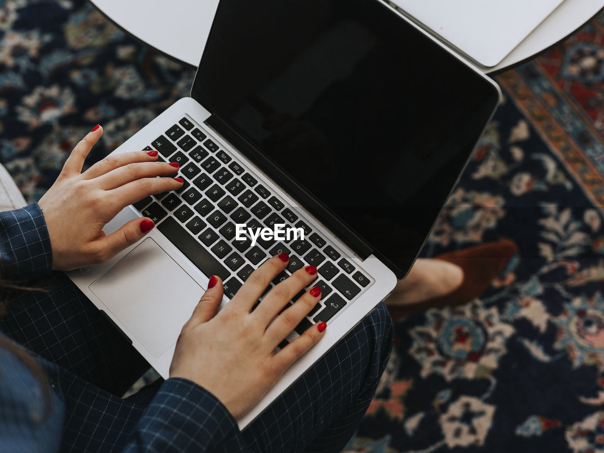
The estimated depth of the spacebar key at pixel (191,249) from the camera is 0.768 m.
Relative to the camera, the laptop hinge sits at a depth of 0.784 m.
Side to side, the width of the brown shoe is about 0.081 m.
